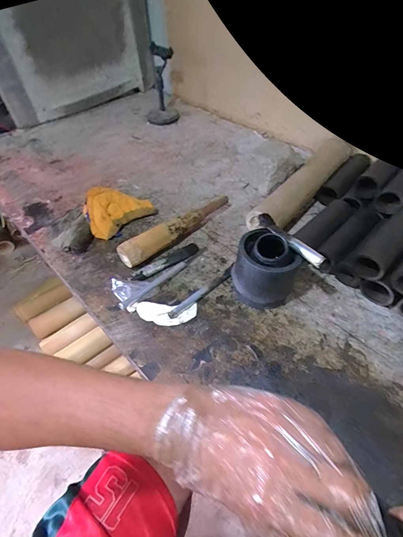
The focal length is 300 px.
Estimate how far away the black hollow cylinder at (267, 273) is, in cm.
50.8
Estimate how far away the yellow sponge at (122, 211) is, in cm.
67.5
